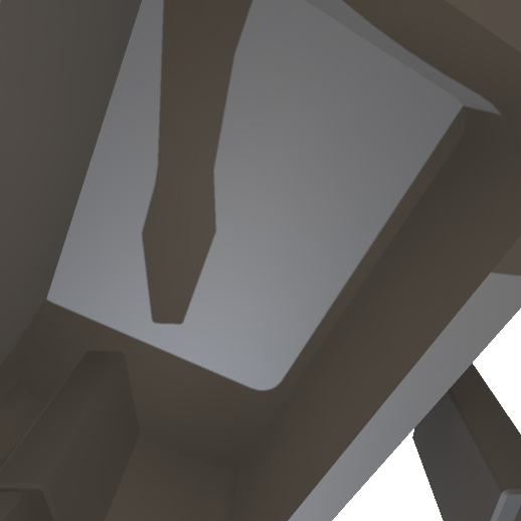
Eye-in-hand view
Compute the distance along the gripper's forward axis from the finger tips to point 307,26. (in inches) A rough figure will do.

1 inch

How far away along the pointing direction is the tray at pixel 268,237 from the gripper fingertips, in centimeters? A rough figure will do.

2 centimeters

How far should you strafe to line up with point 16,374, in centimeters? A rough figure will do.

left: 7 centimeters

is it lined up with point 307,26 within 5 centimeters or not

no

